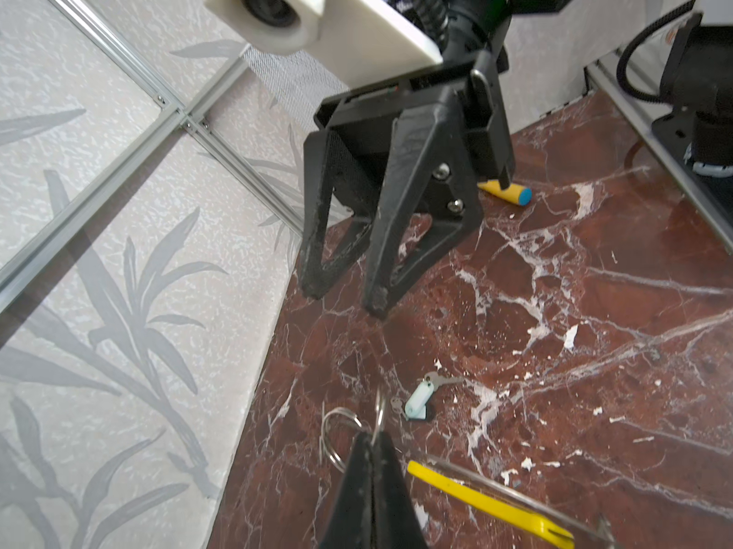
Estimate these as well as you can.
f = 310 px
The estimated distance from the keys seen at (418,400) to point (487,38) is 35.4 cm.
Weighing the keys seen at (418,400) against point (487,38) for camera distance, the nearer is point (487,38).
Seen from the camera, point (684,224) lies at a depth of 32.4 cm.
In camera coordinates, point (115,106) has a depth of 59.9 cm.
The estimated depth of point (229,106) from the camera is 68.4 cm.
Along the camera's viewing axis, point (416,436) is 37.7 cm out.
